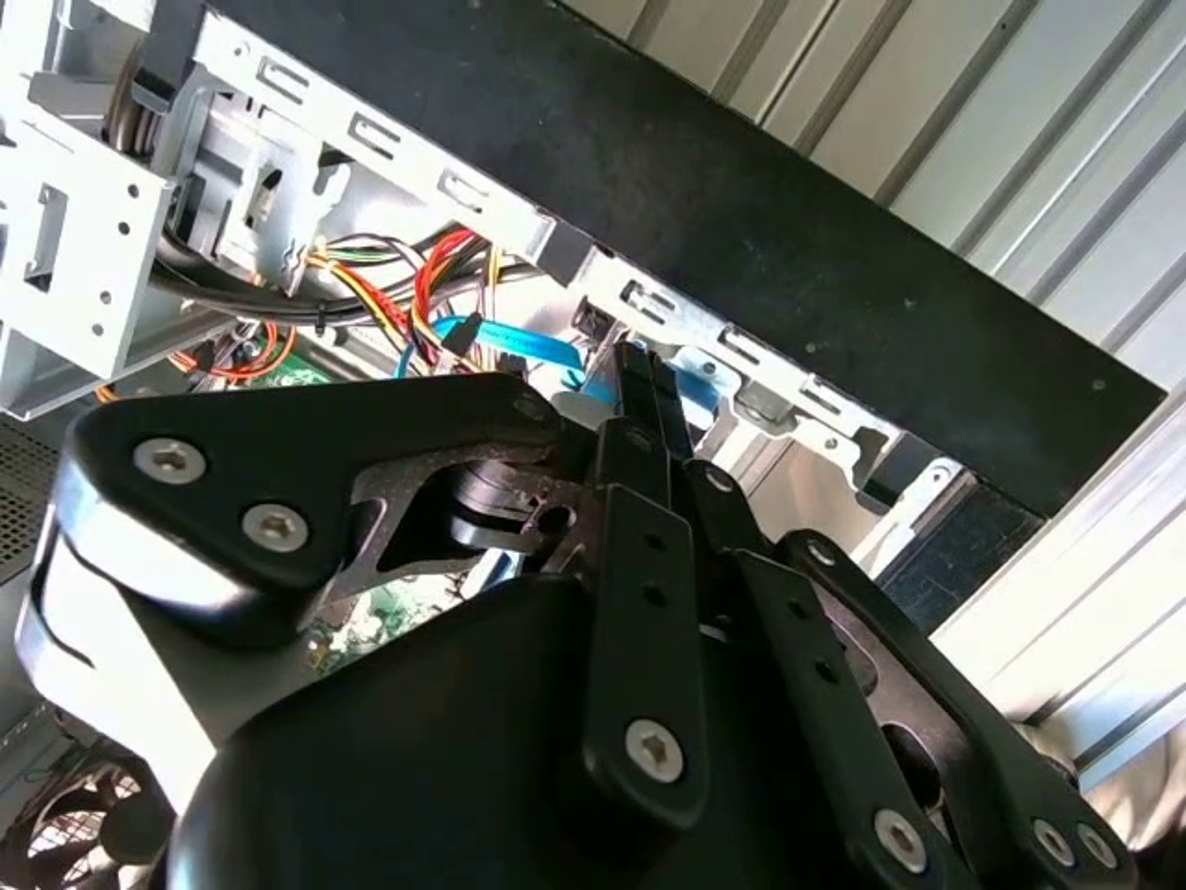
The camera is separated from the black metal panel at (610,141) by 5.7in.
